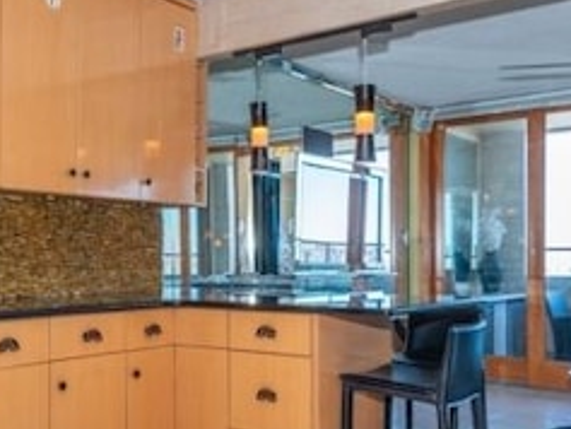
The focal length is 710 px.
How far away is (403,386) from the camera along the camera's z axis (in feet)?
9.14

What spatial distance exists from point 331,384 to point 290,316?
1.06ft

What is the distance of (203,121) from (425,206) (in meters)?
3.42

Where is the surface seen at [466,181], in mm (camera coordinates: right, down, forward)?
(1606, -279, 6759)

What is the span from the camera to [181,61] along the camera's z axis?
147 inches

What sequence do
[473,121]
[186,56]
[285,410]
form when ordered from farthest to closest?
[473,121] > [186,56] > [285,410]

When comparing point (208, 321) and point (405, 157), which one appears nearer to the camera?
point (208, 321)

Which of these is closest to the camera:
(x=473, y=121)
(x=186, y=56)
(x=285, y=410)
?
(x=285, y=410)

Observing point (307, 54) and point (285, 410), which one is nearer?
point (285, 410)

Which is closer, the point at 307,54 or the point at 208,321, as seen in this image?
the point at 208,321

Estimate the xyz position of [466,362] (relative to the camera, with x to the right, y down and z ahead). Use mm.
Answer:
(692, 589, 2866)

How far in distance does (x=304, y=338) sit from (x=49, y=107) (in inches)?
56.6

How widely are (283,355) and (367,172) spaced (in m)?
2.74

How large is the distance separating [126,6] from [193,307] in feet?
4.86

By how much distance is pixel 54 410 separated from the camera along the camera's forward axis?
2577 millimetres

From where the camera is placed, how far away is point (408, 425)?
3.61 metres

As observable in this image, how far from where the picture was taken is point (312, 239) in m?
5.26

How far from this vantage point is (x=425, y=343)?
358 cm

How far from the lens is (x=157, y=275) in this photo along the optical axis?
389 centimetres

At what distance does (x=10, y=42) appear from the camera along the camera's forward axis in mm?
2790

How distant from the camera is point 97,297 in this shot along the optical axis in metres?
3.38

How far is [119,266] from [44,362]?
1116 millimetres

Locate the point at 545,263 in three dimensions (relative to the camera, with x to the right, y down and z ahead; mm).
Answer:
(2142, 433, 6255)
